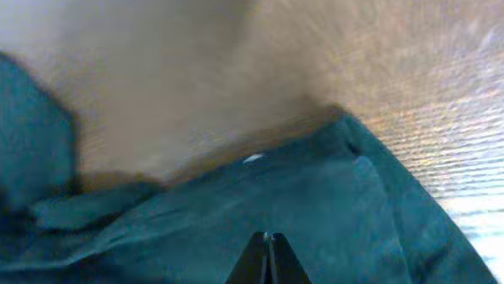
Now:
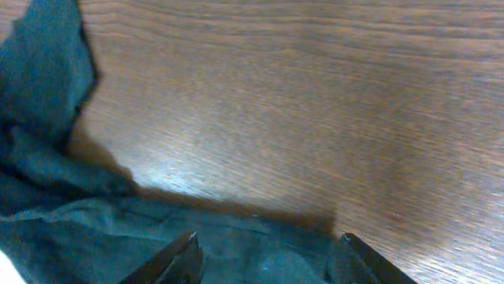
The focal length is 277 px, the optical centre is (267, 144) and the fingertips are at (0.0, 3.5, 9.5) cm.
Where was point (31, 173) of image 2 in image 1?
[67, 225]
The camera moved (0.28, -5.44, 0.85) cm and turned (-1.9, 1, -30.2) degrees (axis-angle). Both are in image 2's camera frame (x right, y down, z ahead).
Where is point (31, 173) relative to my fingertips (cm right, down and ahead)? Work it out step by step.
In image 1: (67, 225)
Lens distortion: small
Corrected for the turn = (67, 225) rotated by (1.9, -1, 30.2) degrees = (49, 103)
Parallax in y = 103 - 173 = -70 px
Pixels from centre = 103 - 144 = -41 px
Depth = (focal length · move down - pixels from centre · move ahead) / parallax = (277 · (-5.44) - (-41) · 0.85) / (-70) = (-1506.88 - (-34.85)) / (-70) = -1472.03 / (-70) = 21.0 cm
Right of the camera ≈ -18.1 cm
Down from the camera ≈ 2.2 cm
From the fingertips = (right, down, depth) - fingertips = (-18.1, 2.2, 21.0) - (0.0, 3.5, 9.5) = (-18.1, -1.3, 11.5) cm
Would closing now pinch that exact spot? no
